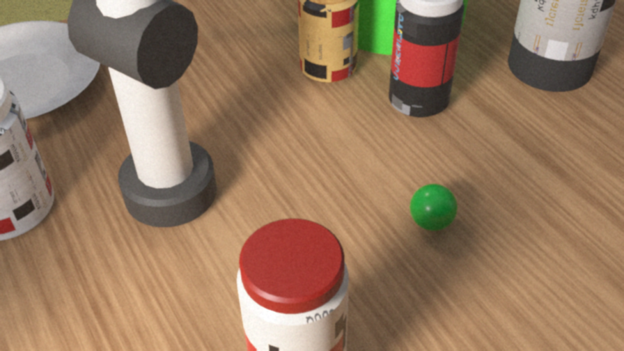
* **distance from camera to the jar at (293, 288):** 40 centimetres
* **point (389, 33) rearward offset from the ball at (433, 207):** 18 centimetres
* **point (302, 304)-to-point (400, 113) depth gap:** 33 centimetres
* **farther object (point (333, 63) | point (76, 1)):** point (333, 63)
